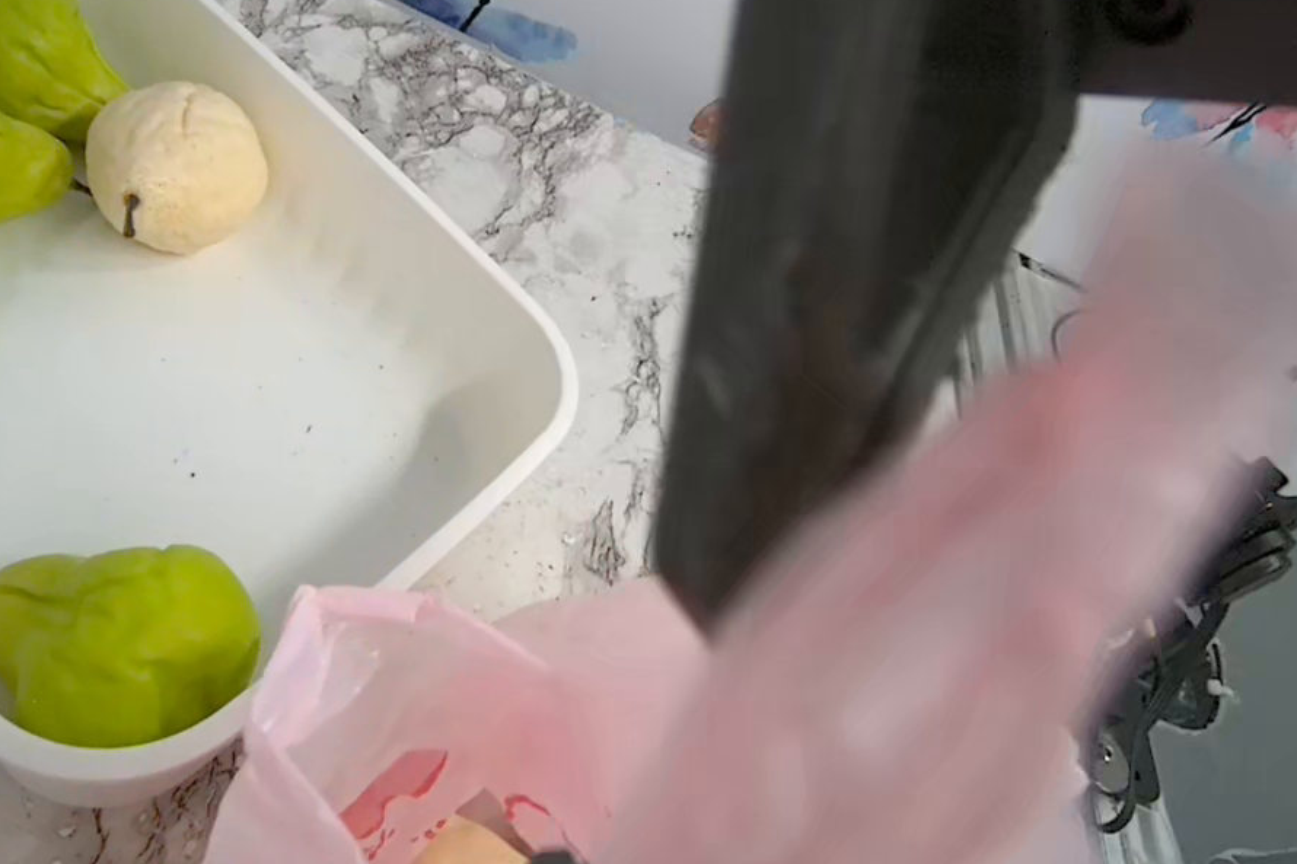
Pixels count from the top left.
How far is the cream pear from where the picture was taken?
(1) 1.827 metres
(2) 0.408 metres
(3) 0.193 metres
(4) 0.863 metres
2

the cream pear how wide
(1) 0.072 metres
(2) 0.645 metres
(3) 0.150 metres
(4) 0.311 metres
1

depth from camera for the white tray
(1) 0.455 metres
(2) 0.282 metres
1

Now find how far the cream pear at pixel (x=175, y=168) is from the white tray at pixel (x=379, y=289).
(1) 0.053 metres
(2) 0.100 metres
2

